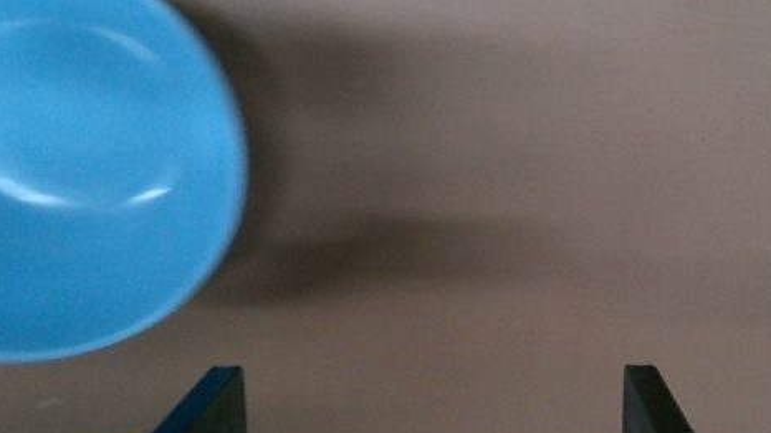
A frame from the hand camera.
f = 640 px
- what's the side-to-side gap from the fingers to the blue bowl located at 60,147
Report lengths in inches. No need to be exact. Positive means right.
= -5
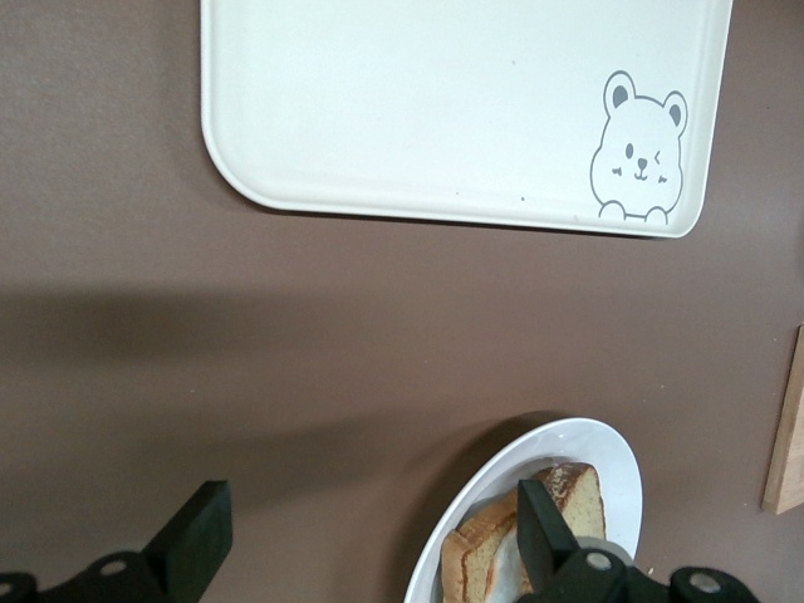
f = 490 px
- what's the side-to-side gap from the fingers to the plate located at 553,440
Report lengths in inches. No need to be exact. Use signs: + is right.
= 4
